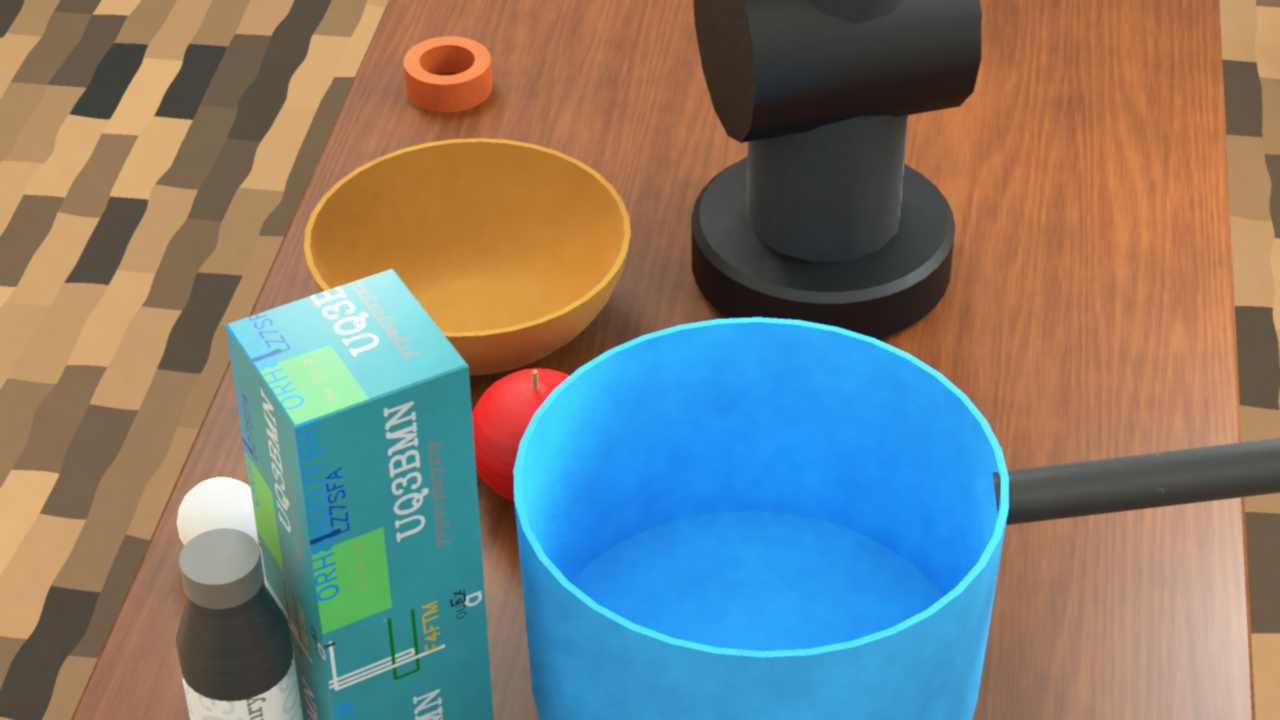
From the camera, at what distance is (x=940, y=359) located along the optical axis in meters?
1.205

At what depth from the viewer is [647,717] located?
3.080 ft

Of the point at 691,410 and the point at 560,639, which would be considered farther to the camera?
the point at 691,410

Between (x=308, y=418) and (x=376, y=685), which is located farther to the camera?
(x=376, y=685)

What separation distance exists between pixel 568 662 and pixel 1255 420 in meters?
1.661

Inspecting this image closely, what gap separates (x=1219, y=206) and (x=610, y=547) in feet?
1.376

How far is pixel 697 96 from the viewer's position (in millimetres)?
1385

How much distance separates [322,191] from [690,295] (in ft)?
0.723

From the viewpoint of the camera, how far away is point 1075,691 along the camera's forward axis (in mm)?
1036

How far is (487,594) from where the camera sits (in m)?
1.083

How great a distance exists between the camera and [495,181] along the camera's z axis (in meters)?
1.260

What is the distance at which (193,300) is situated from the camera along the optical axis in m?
2.642

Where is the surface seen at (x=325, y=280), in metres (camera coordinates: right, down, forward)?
(-0.156, -0.039, 1.196)

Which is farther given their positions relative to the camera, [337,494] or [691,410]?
[691,410]

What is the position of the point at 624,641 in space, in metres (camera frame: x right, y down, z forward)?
(-0.006, 0.107, 0.916)

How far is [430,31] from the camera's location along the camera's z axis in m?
1.439

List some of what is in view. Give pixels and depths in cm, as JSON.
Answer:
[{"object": "bottle", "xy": [233, 634], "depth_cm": 90.9}]

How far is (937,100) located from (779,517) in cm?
21.6
